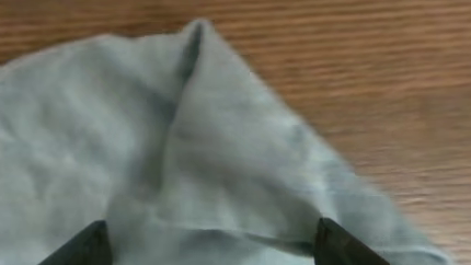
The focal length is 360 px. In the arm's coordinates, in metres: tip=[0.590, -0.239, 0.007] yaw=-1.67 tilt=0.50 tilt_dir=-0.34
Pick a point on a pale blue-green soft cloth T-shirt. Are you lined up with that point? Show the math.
Pale blue-green soft cloth T-shirt: at (133, 133)
Where the gripper would land: (210, 233)
Offset right in the picture ~ -0.022 m
Offset up in the picture ~ 0.027 m
Picture right, in the arm's axes = (cos(yaw), sin(yaw)) = (cos(-1.67), sin(-1.67)) = (-0.099, -0.995)
Picture up, in the arm's axes = (-sin(yaw), cos(yaw)) = (0.995, -0.099)
Move = offset right * picture right + offset up * picture up = -0.022 * (-0.099, -0.995) + 0.027 * (0.995, -0.099) = (0.029, 0.019) m
Goal = tip + move = (0.590, -0.239) + (0.029, 0.019) = (0.619, -0.220) m
Length of the move = sqrt(0.029**2 + 0.019**2) = 0.035 m
Lined up (within 0.02 m)? 0.035 >= 0.02, so no
